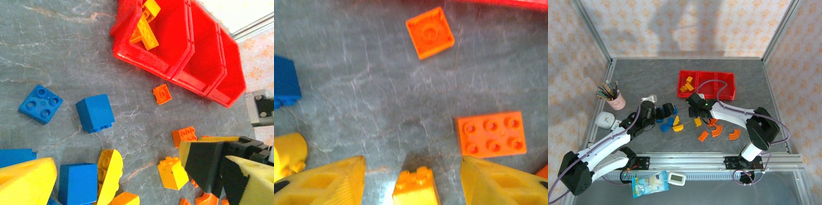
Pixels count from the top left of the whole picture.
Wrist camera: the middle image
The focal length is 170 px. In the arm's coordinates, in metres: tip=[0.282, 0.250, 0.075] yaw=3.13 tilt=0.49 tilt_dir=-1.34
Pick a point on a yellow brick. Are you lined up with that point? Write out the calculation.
Yellow brick: at (415, 187)
Spot straight below the gripper: (421, 141)
Error right in the picture ≈ -0.003 m
Error up in the picture ≈ -0.029 m
Picture right, in the arm's axes = (cos(yaw), sin(yaw)) = (cos(3.13), sin(3.13)) = (-1.000, 0.012)
Picture up, in the arm's axes = (-sin(yaw), cos(yaw)) = (-0.012, -1.000)
Move = error right * picture right + error up * picture up = -0.003 * (-1.000, 0.012) + (-0.029) * (-0.012, -1.000) = (0.003, 0.029) m
Goal = tip + move = (0.282, 0.250) + (0.003, 0.029) = (0.285, 0.279) m
Distance to move = sqrt(0.003^2 + 0.029^2) = 0.029 m
Lined up (within 0.02 m)? 0.029 >= 0.02, so no
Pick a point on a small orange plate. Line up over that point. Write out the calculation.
Small orange plate: at (429, 32)
Spot straight below the gripper: (421, 141)
Error right in the picture ≈ 0.008 m
Error up in the picture ≈ 0.094 m
Picture right, in the arm's axes = (cos(yaw), sin(yaw)) = (cos(3.13), sin(3.13)) = (-1.000, 0.012)
Picture up, in the arm's axes = (-sin(yaw), cos(yaw)) = (-0.012, -1.000)
Move = error right * picture right + error up * picture up = 0.008 * (-1.000, 0.012) + 0.094 * (-0.012, -1.000) = (-0.009, -0.094) m
Goal = tip + move = (0.282, 0.250) + (-0.009, -0.094) = (0.273, 0.156) m
Distance to move = sqrt((-0.009)^2 + (-0.094)^2) = 0.094 m
Lined up to begin with (within 0.02 m)? 0.094 >= 0.02, so no
